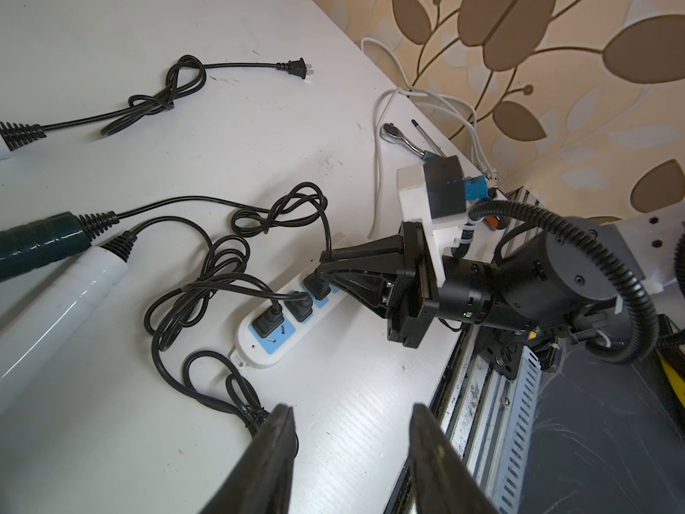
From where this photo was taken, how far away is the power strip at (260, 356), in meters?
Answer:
Maybe 0.272 m.
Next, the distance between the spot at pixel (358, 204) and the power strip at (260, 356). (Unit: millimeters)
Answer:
Just about 238 mm.
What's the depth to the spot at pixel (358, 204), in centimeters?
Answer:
Close to 41.8 cm.
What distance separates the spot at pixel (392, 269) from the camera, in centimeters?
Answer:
The camera is 23.8 cm from the spot at pixel (392, 269).
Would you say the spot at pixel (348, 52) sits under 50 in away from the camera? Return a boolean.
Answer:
True
